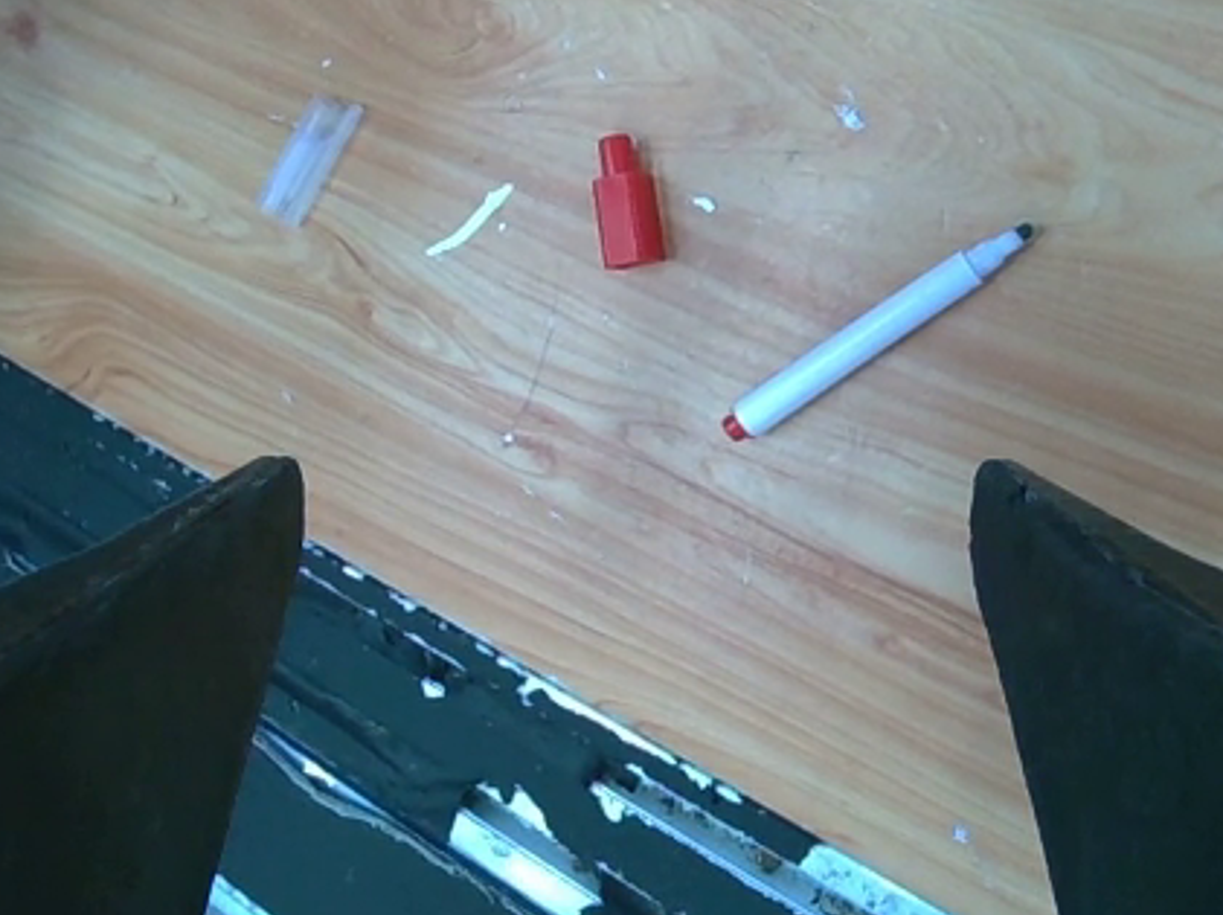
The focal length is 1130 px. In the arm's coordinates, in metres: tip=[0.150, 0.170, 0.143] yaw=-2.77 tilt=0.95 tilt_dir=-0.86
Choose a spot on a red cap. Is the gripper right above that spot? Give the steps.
Red cap: pixel (623, 190)
Spot straight below the gripper: (855, 418)
Gap right in the picture: about -0.057 m
Gap up in the picture: about 0.058 m
Picture right, in the arm's axes = (cos(yaw), sin(yaw)) = (cos(-2.77), sin(-2.77)) = (-0.932, -0.363)
Picture up, in the arm's axes = (-sin(yaw), cos(yaw)) = (0.363, -0.932)
Move = gap right * picture right + gap up * picture up = -0.057 * (-0.932, -0.363) + 0.058 * (0.363, -0.932) = (0.074, -0.033) m
Target = tip + move = (0.150, 0.170) + (0.074, -0.033) = (0.224, 0.137) m
Length of the move = sqrt(0.074^2 + (-0.033)^2) = 0.081 m
Lined up (within 0.02 m)? 0.081 >= 0.02, so no
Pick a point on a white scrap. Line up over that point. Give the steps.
White scrap: pixel (498, 196)
Spot straight below the gripper: (855, 418)
Gap right in the picture: about -0.101 m
Gap up in the picture: about 0.060 m
Picture right, in the arm's axes = (cos(yaw), sin(yaw)) = (cos(-2.77), sin(-2.77)) = (-0.932, -0.363)
Picture up, in the arm's axes = (-sin(yaw), cos(yaw)) = (0.363, -0.932)
Move = gap right * picture right + gap up * picture up = -0.101 * (-0.932, -0.363) + 0.060 * (0.363, -0.932) = (0.116, -0.019) m
Target = tip + move = (0.150, 0.170) + (0.116, -0.019) = (0.266, 0.151) m
Length of the move = sqrt(0.116^2 + (-0.019)^2) = 0.118 m
Lined up already (within 0.02 m)? 0.118 >= 0.02, so no
